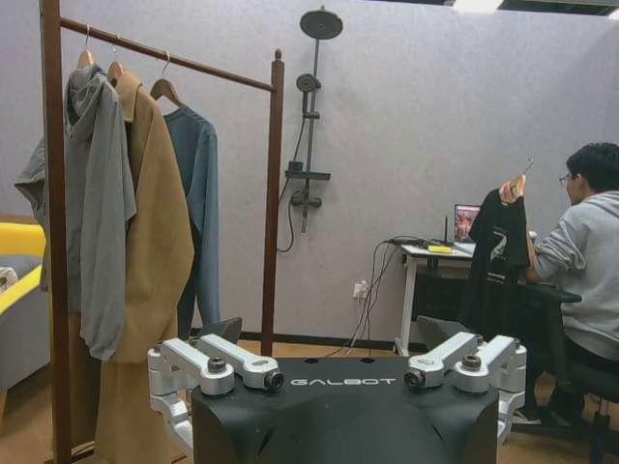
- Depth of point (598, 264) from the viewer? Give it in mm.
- 1343 mm
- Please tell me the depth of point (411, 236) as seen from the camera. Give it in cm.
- 242.4 cm
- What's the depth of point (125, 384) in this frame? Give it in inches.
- 39.3 in
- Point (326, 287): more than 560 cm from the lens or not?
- no
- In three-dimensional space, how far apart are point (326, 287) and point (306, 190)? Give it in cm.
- 64.3 cm
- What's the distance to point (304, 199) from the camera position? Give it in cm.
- 235.7 cm
